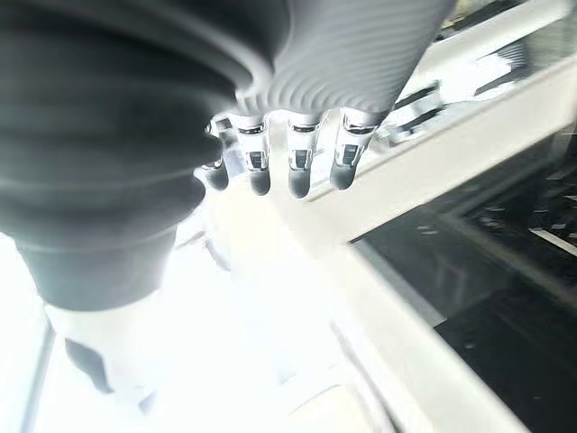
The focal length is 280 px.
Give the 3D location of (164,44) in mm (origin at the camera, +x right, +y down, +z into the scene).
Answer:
(-18, -31, 47)

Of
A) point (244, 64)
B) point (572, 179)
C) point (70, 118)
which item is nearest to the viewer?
point (70, 118)

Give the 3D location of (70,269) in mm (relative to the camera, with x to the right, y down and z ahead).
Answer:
(-54, 10, 76)

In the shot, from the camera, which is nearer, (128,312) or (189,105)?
(189,105)

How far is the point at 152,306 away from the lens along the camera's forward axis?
95mm

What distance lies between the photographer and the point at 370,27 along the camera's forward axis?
71 mm

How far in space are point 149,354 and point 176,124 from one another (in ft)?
0.279

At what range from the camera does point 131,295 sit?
0.087 metres

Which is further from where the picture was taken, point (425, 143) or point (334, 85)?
point (425, 143)

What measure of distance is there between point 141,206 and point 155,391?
0.090m

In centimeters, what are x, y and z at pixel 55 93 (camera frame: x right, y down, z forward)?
(-3.7, -2.3, 4.7)

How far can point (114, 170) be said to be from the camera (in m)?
0.060

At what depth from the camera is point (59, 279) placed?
0.252 feet

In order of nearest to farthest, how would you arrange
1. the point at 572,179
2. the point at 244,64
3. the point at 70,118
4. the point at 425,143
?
the point at 70,118 → the point at 244,64 → the point at 572,179 → the point at 425,143

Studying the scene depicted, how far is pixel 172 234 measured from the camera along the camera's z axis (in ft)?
0.291

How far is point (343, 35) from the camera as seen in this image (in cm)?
7.3

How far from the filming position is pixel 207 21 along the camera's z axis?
4.7cm

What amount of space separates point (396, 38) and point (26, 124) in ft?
0.282

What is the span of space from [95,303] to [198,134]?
0.058 meters

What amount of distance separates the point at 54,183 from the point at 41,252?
23mm

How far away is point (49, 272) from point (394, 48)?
4.36 inches

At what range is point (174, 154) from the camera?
0.070 meters

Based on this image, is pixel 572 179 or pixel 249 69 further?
pixel 572 179
